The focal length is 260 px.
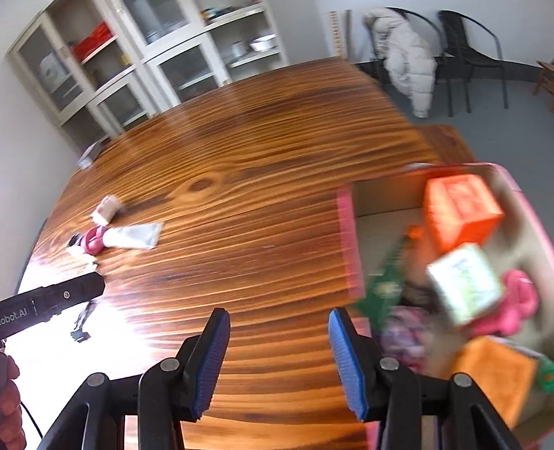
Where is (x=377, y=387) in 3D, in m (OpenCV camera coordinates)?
(0.032, 0.050, 0.066)

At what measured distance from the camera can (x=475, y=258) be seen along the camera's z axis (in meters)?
0.157

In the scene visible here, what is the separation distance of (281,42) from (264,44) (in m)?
0.133

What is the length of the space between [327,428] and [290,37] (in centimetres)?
208.2

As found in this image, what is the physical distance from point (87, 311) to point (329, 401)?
0.358 m

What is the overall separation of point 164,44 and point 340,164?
4.989ft

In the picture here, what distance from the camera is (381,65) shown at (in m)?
1.476

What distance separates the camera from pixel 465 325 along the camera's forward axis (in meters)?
0.165

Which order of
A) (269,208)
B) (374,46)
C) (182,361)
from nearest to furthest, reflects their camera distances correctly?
1. (182,361)
2. (269,208)
3. (374,46)

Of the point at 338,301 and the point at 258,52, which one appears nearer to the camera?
the point at 338,301

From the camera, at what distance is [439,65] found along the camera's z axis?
4.927 ft

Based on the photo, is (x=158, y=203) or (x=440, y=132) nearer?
(x=158, y=203)

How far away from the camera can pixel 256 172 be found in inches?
14.35

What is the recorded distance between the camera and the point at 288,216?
0.976ft

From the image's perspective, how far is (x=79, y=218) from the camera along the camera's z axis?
0.492 m

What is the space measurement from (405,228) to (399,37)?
64.70 inches

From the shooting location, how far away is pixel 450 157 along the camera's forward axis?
0.669 m

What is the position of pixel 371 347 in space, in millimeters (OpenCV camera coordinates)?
(35, 45, 85)

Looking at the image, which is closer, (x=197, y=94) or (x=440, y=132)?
(x=440, y=132)

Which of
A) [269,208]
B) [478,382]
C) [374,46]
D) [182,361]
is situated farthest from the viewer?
[374,46]

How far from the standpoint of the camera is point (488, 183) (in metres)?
0.207

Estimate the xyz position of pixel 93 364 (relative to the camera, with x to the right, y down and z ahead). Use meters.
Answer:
(-0.245, 0.178, 0.245)

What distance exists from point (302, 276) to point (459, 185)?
6.81 inches
